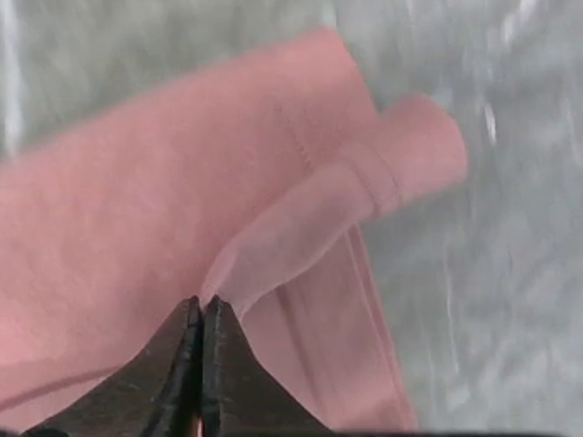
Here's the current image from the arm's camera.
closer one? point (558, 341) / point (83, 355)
point (83, 355)

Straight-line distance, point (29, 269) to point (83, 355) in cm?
3.0

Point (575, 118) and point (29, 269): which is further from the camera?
point (575, 118)

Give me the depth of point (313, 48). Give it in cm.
21.1

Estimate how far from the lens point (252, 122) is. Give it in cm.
20.5

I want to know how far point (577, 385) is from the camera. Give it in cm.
25.1

